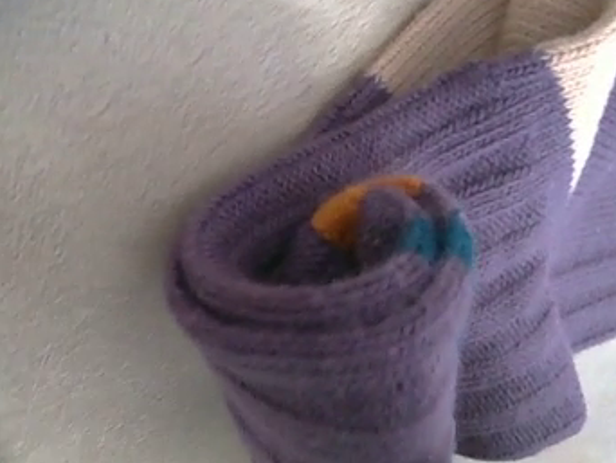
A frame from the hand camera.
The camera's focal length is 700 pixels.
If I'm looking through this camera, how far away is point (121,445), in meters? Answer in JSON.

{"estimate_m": 0.108}

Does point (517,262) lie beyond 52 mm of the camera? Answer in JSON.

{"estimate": true}

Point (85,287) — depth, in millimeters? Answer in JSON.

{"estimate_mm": 93}

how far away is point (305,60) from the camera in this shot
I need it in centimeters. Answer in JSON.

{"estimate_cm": 10.5}

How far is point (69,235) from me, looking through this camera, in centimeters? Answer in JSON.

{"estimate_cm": 8.8}

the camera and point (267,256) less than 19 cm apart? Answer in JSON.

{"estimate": true}

